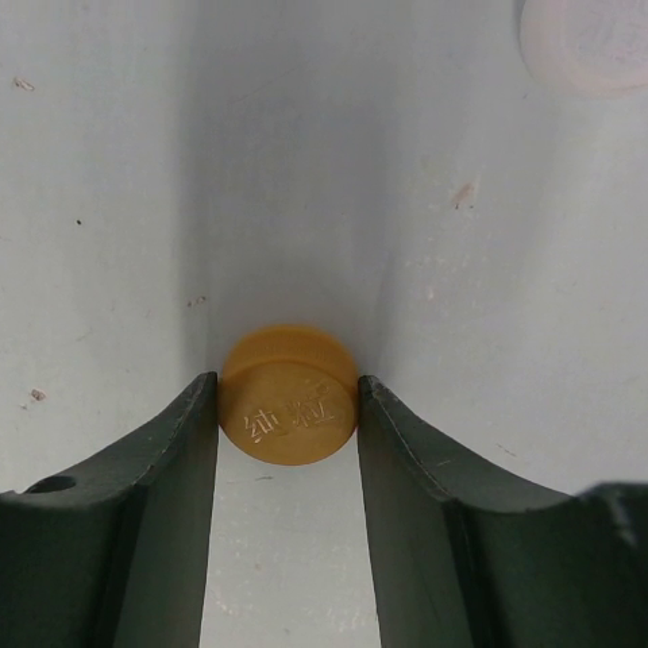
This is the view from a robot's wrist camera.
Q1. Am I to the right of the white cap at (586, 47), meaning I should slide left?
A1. No

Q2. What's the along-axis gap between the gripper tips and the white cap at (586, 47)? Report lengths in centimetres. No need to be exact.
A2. 4 cm

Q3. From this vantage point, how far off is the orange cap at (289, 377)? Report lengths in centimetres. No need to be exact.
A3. 13 cm

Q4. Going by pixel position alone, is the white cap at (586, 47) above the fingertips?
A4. Yes

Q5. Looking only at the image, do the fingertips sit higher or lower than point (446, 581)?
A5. Higher

